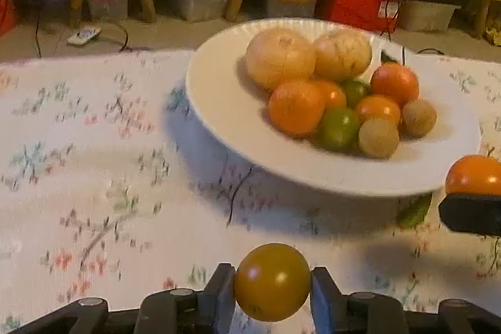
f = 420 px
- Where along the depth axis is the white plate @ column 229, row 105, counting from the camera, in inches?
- The camera sees the white plate @ column 229, row 105 at a depth of 11 in.
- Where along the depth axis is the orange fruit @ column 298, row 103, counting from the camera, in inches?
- The camera sees the orange fruit @ column 298, row 103 at a depth of 11 in.
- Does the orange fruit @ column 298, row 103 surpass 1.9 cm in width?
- yes
